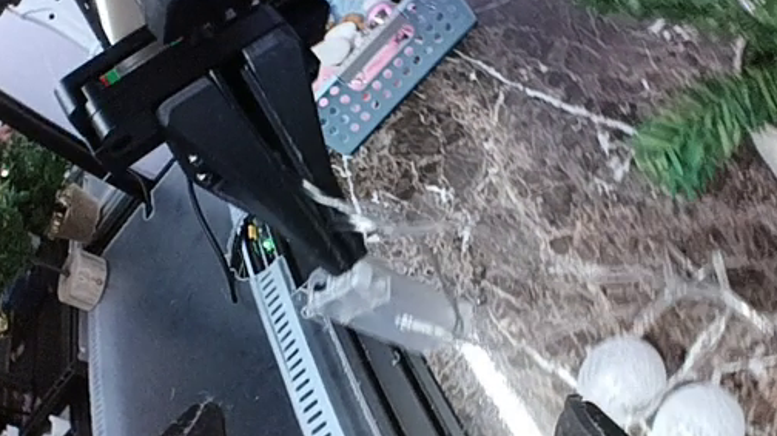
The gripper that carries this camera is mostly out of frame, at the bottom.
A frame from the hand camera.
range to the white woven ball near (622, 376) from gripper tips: 20 cm
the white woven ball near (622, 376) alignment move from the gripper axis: right by 12 cm / down by 12 cm
